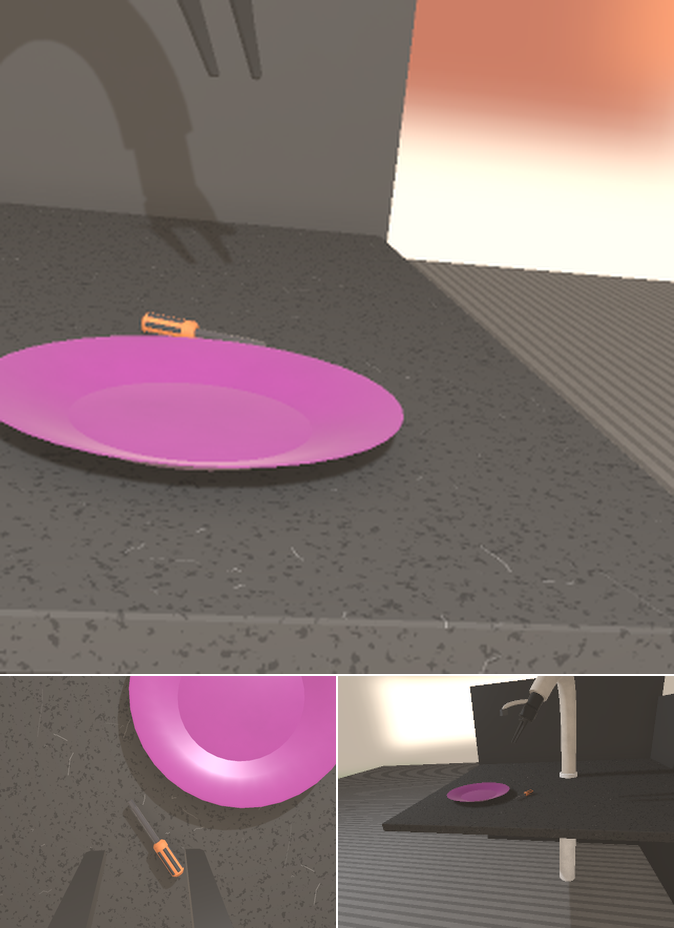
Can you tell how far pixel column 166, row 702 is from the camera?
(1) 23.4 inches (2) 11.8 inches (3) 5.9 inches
2
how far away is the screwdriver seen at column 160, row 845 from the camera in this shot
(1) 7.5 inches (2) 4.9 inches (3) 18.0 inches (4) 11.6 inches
4
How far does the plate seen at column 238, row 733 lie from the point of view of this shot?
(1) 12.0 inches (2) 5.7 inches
1
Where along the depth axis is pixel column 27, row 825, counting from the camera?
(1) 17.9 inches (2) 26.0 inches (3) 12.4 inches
3
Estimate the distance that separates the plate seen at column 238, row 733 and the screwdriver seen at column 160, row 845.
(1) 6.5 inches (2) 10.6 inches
1
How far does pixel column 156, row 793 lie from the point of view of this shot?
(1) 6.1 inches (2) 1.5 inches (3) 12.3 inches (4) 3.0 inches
3
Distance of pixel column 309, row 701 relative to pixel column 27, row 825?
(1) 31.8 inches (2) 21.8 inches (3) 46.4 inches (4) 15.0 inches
4
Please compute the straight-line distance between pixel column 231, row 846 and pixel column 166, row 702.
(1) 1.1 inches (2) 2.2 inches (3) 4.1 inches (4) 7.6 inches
4
